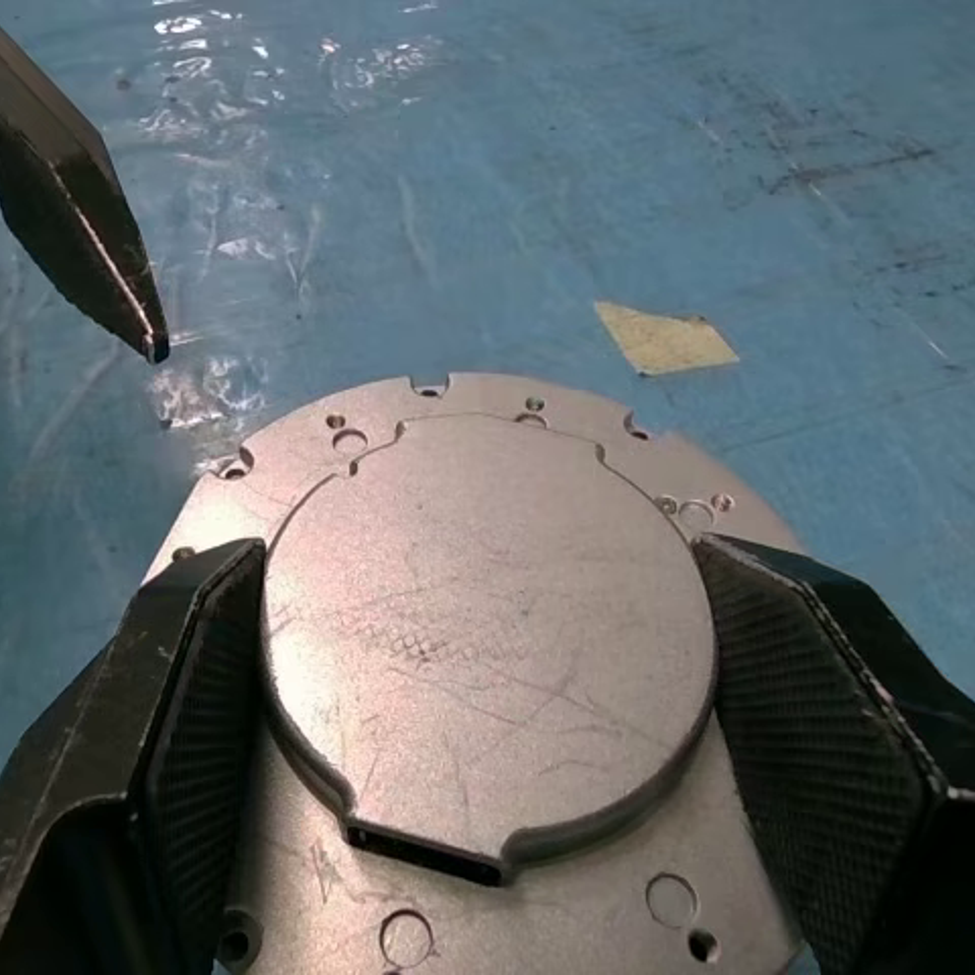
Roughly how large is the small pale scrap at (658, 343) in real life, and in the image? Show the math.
Actual size ≈ 2.8 cm
Endpoints: (613, 336), (735, 356)
Apparent size = sqrt((735 - 613)^2 + (356 - 336)^2) = 124 px
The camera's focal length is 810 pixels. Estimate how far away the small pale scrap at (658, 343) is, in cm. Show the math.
Depth = focal length * actual size / apparent size = 810 * 2.8 / 124 = 18.3 cm
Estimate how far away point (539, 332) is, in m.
0.194
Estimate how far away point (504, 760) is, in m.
0.082
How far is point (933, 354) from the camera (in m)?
0.183
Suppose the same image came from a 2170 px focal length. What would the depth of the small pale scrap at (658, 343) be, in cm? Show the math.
Depth = focal length * actual size / apparent size = 2170 * 2.8 / 124 = 49.0 cm
